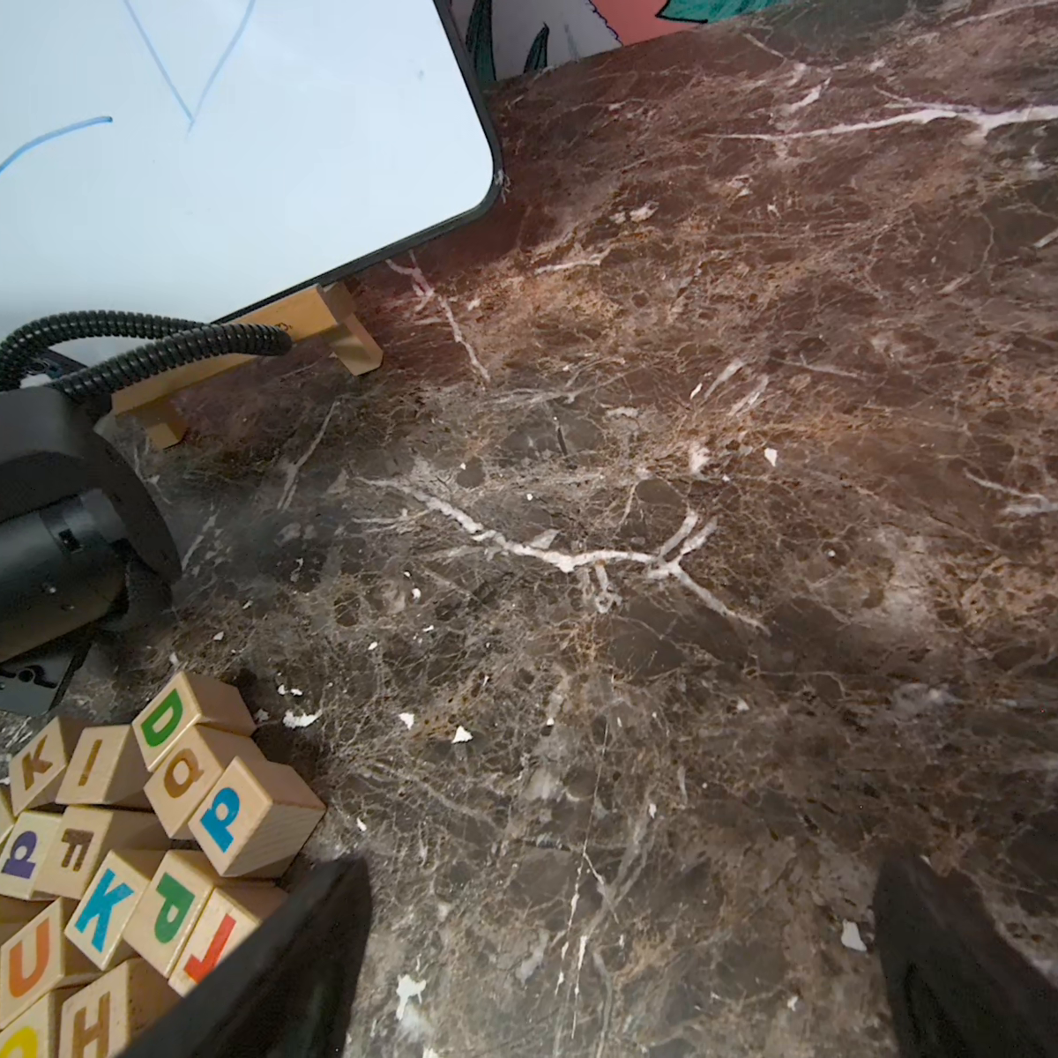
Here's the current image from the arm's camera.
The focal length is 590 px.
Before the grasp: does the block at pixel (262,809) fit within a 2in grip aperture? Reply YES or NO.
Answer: YES.
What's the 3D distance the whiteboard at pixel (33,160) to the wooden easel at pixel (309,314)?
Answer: 5.5in.
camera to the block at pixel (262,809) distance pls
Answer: 8.6in.
